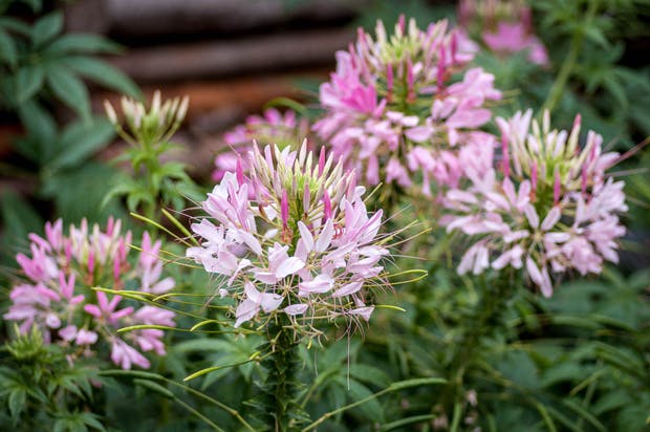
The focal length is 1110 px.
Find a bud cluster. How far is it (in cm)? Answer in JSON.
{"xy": [80, 302], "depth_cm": 80.1}
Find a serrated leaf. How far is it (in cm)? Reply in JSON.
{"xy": [104, 74], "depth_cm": 108.9}
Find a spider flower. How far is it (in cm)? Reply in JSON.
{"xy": [291, 239], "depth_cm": 71.3}
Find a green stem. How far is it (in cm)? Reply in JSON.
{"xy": [477, 333], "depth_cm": 88.0}
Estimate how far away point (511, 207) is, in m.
0.808
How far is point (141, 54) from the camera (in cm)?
158.3
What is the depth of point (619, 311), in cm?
105.7
